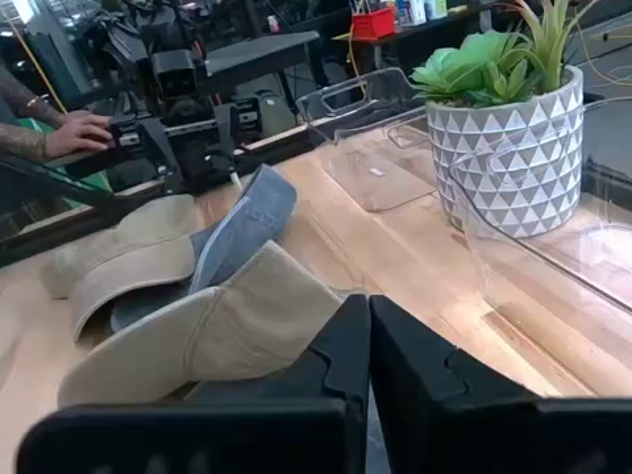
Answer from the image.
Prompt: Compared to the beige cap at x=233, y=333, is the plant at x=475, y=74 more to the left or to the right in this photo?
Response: right

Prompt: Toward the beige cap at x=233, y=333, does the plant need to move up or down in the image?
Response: down

